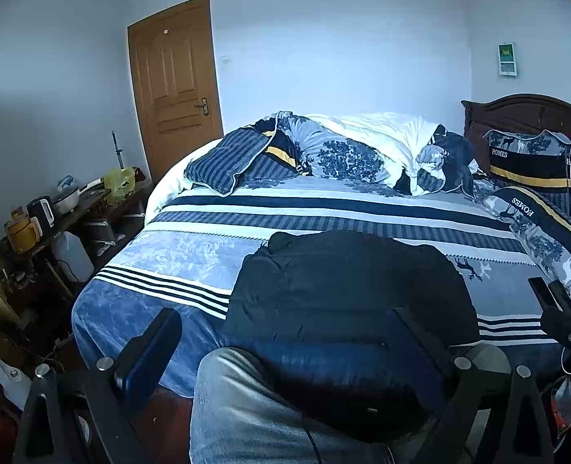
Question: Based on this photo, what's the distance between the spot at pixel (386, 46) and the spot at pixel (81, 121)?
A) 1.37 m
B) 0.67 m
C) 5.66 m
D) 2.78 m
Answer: D) 2.78 m

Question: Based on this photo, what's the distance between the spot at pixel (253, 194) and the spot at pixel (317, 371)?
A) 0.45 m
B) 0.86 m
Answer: B) 0.86 m

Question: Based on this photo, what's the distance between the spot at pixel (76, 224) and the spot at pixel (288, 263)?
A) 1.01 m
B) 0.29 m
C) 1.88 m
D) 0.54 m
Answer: C) 1.88 m

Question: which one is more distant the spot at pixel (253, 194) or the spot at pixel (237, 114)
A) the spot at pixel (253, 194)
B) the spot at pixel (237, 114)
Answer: B) the spot at pixel (237, 114)

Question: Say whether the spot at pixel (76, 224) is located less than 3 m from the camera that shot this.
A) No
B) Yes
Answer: B) Yes

